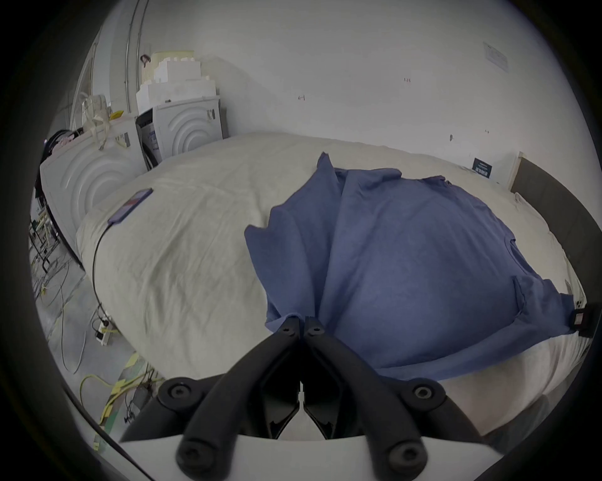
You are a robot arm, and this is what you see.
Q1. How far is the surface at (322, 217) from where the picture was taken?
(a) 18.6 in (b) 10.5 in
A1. (b)

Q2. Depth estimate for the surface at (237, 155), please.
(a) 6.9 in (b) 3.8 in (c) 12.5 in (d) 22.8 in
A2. (d)

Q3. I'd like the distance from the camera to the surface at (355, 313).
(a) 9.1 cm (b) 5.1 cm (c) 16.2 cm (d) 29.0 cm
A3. (c)

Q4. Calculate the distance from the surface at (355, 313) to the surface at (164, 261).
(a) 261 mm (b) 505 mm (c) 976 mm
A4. (a)

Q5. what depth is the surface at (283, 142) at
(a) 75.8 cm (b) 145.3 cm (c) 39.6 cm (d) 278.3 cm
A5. (a)

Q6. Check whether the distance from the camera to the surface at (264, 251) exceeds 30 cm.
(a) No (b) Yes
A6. (a)

